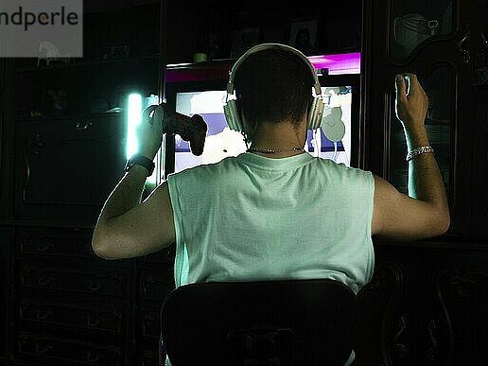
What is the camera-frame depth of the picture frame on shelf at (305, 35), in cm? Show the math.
Edges: (308, 19), (308, 55)
Real size across the line of sight ≈ 16.2 cm
Size in the image = 55 − 19 = 36 px
Focal length ≈ 690 px
Distance = focal length × real size ÷ size in the image = 690 × 16.2 ÷ 36 = 310.5 cm
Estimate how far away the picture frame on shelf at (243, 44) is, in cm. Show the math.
Edges: (238, 29), (238, 57)
Real size across the line of sight ≈ 13.4 cm
Size in the image = 57 − 29 = 28 px
Distance = focal length × real size ÷ size in the image = 690 × 13.4 ÷ 28 = 330.2 cm
